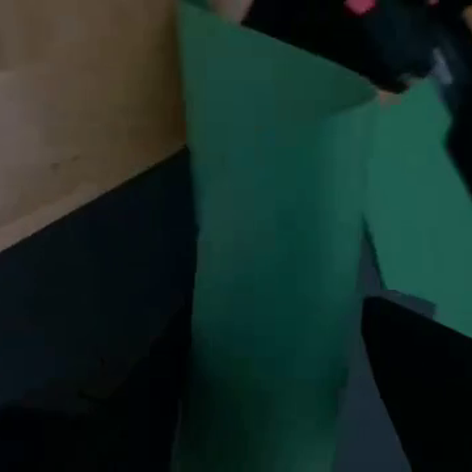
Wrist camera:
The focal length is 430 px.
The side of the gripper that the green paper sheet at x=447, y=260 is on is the right.
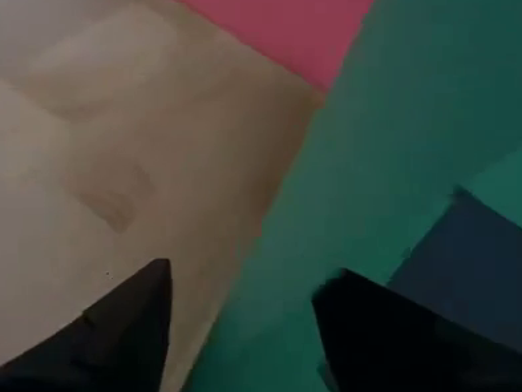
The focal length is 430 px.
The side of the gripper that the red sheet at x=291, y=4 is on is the right.
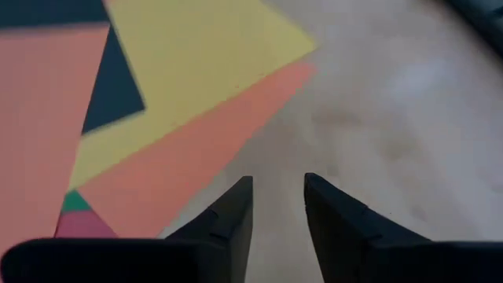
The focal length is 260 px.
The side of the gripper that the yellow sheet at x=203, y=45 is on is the left.
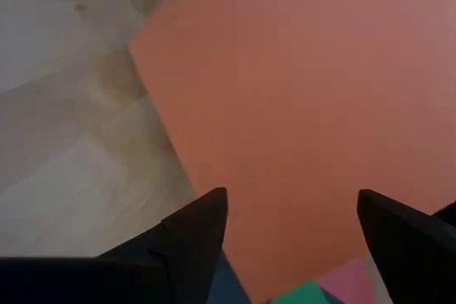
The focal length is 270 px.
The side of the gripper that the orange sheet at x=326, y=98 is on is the right.
